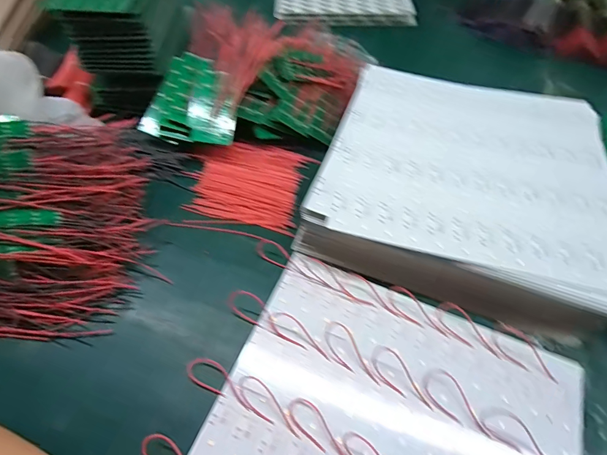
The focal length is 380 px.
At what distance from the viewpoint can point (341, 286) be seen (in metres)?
0.39

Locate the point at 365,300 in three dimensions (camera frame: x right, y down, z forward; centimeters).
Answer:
(5.9, 7.2, 39.0)

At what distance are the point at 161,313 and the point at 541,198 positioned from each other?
394 mm

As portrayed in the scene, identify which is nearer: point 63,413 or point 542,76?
point 63,413

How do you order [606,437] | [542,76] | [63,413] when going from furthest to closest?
[542,76]
[606,437]
[63,413]

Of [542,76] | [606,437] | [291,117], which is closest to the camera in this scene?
[606,437]

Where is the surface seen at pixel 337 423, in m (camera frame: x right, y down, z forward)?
(0.027, 0.163, 0.324)

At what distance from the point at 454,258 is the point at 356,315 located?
0.340ft

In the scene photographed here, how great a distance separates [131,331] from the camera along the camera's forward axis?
35.2 cm

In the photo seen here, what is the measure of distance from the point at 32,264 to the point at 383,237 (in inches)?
13.19

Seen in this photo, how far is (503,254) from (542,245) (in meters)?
0.04

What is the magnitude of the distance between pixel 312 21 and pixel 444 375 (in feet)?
2.05

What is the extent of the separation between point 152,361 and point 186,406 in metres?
0.05

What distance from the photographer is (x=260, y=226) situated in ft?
1.42

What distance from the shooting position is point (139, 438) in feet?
0.96

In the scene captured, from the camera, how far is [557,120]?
480mm

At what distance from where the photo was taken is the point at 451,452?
320 mm

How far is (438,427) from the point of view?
1.083ft

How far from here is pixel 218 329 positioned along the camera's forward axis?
36.1cm

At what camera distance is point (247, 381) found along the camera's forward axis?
1.056 ft

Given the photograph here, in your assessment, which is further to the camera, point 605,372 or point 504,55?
point 504,55

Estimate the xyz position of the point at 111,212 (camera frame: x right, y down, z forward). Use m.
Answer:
(-0.208, -0.016, 0.390)
